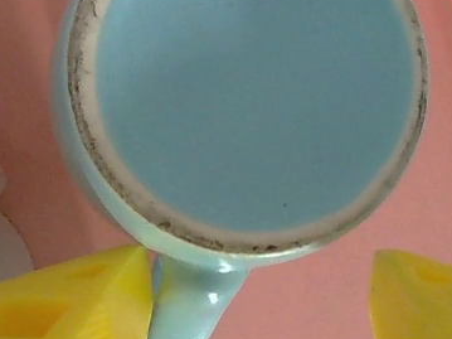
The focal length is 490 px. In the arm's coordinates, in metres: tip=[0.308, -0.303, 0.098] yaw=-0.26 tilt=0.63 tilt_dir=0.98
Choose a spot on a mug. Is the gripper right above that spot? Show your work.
Mug: pixel (241, 62)
Spot straight below the gripper: (210, 220)
Offset right in the picture ≈ -0.009 m (measured parallel to the ground, though from here the point appears right of the landing spot)
Offset up in the picture ≈ 0.037 m
Picture right, in the arm's axes = (cos(yaw), sin(yaw)) = (cos(-0.26), sin(-0.26)) = (0.966, -0.257)
Picture up, in the arm's axes = (-sin(yaw), cos(yaw)) = (0.257, 0.966)
Move = offset right · picture right + offset up · picture up = -0.009 · (0.966, -0.257) + 0.037 · (0.257, 0.966) = (0.001, 0.038) m
New position = tip + move = (0.308, -0.303) + (0.001, 0.038) = (0.309, -0.265) m
Distance to move = √(0.001² + 0.038²) = 0.038 m
Lined up (within 0.02 m)? 0.038 ≥ 0.02, so no
